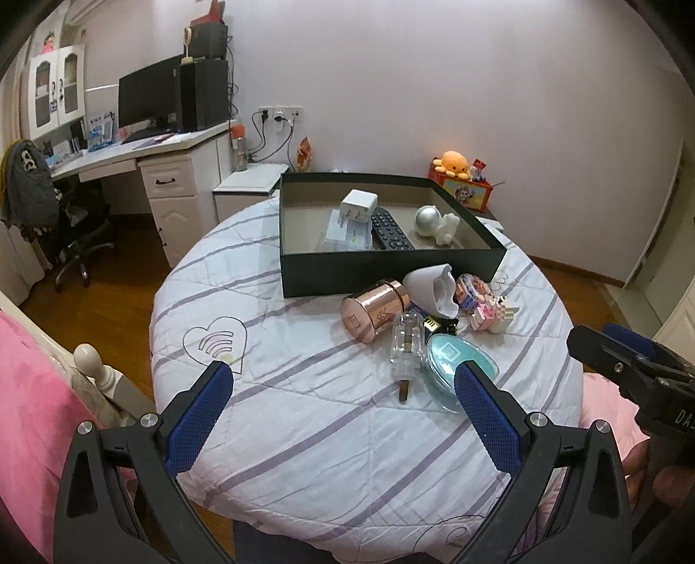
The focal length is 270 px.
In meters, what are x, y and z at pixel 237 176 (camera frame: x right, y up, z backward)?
(-0.552, 0.583, -1.265)

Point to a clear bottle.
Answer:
[405,344]

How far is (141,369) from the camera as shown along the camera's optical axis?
85.6 centimetres

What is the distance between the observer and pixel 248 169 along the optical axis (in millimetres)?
1334

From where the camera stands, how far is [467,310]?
0.28 metres

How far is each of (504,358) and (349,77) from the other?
4.672ft

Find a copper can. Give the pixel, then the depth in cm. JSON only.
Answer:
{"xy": [375, 307], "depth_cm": 22.8}

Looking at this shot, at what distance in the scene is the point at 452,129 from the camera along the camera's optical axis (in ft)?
3.96

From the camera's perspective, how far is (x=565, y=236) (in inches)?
60.12

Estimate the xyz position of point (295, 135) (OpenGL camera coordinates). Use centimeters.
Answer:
(-25.5, 83.7, -130.2)

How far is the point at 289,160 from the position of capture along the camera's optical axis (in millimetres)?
1401

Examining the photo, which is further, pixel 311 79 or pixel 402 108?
pixel 402 108

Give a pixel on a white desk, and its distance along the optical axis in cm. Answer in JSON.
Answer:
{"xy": [144, 160], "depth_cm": 85.3}

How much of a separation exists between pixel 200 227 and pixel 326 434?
1.21m

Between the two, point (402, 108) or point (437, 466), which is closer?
point (437, 466)

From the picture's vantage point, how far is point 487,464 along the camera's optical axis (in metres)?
0.15

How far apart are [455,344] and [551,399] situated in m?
0.14

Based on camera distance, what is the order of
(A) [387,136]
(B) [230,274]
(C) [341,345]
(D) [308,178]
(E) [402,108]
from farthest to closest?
(A) [387,136] → (E) [402,108] → (D) [308,178] → (B) [230,274] → (C) [341,345]

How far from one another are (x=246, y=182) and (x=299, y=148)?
0.38 metres

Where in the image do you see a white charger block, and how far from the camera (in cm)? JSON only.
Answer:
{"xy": [359, 204], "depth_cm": 33.2}

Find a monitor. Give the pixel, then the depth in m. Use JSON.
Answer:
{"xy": [150, 97], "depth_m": 0.937}

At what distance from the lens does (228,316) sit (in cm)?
24.9
